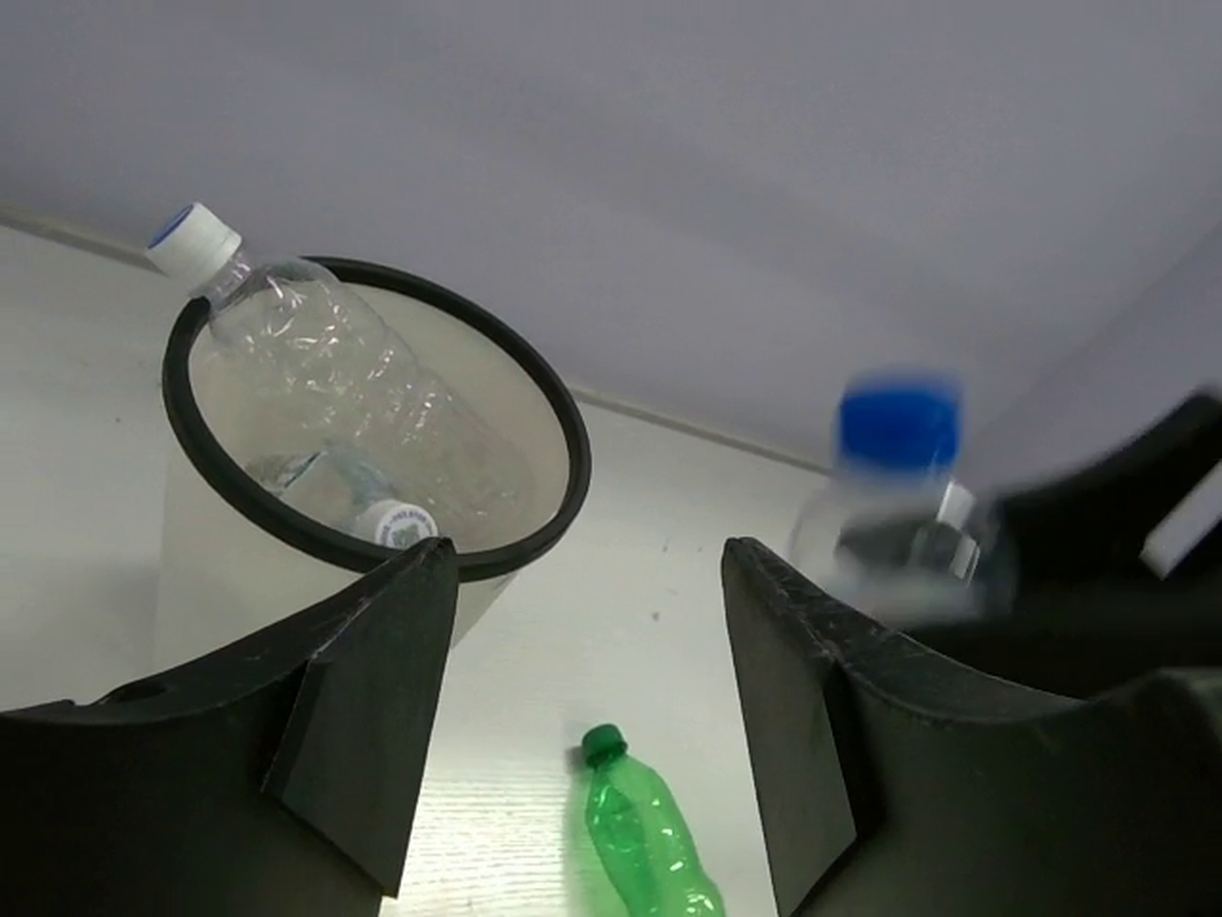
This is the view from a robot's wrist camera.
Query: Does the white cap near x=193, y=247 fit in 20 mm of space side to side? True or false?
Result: false
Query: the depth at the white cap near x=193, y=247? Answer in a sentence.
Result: The picture puts the white cap near x=193, y=247 at a depth of 291 mm.
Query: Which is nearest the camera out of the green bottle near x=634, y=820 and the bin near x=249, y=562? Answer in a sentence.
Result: From the camera's viewpoint, the closer of the green bottle near x=634, y=820 and the bin near x=249, y=562 is the bin.
